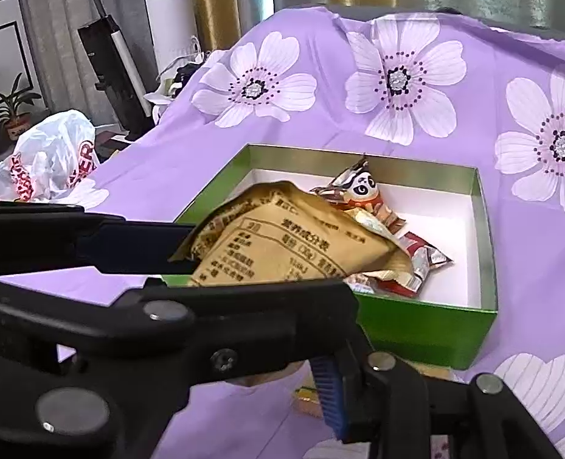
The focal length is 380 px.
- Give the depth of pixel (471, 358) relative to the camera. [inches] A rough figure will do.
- 10 in
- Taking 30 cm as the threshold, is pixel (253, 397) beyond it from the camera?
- no
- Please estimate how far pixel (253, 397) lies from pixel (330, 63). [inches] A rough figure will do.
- 22 in
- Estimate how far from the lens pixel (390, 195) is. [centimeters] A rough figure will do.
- 41 cm
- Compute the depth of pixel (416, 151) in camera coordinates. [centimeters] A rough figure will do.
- 55 cm
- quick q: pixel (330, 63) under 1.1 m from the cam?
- yes
